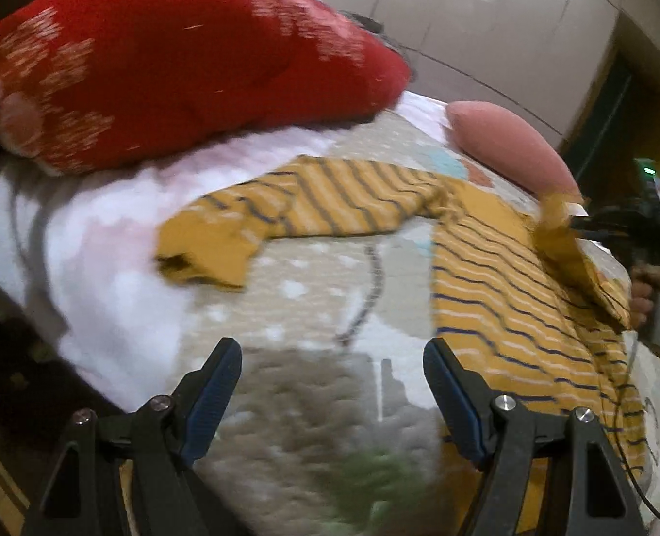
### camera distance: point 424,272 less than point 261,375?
no

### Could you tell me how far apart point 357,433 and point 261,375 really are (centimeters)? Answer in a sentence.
That's roughly 6.7 cm.

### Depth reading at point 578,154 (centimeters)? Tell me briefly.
220.9 cm.

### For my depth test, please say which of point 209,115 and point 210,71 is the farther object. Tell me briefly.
point 209,115

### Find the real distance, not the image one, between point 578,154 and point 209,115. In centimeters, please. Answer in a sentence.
My estimate is 355.6 cm.

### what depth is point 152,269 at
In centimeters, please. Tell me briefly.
18.4 cm from the camera.

